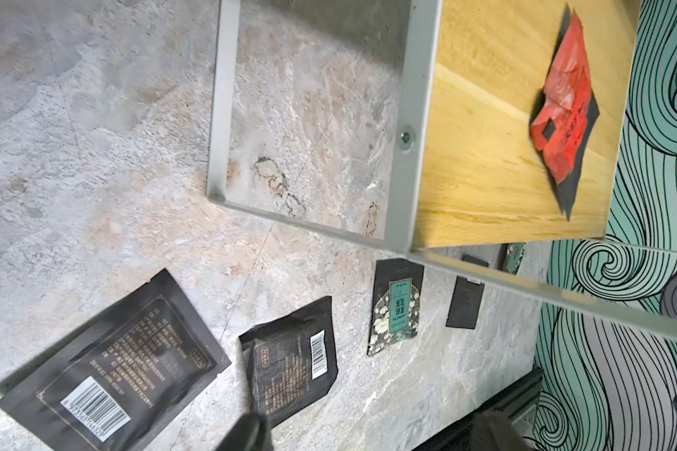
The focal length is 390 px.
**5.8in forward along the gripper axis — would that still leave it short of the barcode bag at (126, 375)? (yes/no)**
no

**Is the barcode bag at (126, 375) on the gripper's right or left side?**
The barcode bag at (126, 375)? left.

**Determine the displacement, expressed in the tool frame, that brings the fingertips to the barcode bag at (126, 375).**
Move the gripper 5.5in to the left, 3.5in down and 3.8in forward.

